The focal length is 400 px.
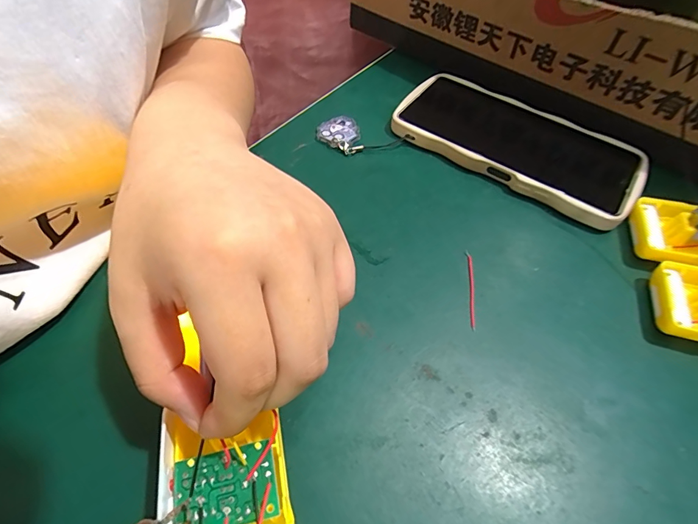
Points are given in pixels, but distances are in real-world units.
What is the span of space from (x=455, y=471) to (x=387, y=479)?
0.030 metres

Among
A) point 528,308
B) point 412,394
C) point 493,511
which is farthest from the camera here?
point 528,308

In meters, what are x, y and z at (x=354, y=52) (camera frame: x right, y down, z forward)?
(0.006, -0.226, 0.430)

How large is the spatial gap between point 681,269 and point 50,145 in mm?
311

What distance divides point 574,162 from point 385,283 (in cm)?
20.1

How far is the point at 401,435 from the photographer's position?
0.179 m

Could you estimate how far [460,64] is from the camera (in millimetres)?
326

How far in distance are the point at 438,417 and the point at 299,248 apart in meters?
0.111

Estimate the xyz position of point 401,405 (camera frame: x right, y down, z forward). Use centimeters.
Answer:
(2.4, 6.7, 18.6)

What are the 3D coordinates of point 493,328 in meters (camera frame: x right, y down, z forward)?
(0.077, 0.035, 0.214)

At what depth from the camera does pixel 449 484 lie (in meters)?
0.168

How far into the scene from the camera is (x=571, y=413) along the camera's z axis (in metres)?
0.189

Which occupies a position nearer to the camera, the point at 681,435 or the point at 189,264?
the point at 189,264

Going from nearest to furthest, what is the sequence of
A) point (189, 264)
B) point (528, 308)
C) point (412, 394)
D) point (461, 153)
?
1. point (189, 264)
2. point (412, 394)
3. point (528, 308)
4. point (461, 153)

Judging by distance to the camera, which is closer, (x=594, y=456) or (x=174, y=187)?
(x=174, y=187)

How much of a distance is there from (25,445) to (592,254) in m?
0.305

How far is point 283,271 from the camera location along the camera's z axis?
0.121 meters

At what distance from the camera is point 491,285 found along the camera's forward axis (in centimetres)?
22.6

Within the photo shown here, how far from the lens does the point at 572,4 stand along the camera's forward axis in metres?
0.251

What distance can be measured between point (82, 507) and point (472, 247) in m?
0.224

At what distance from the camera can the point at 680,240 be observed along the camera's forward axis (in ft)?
0.761

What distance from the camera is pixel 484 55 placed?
0.311 metres

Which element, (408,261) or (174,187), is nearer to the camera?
(174,187)
